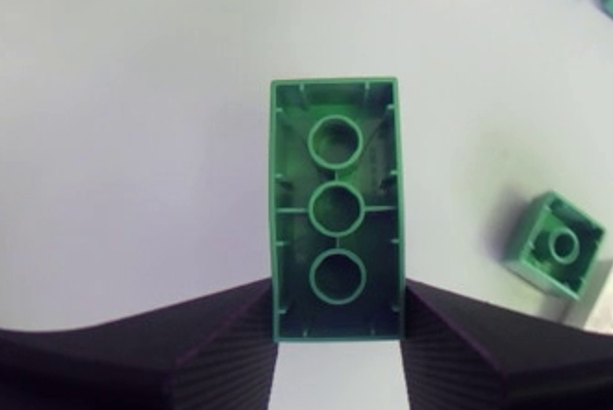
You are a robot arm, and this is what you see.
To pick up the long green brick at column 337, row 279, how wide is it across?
3.4 centimetres
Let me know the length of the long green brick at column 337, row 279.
7.1 centimetres
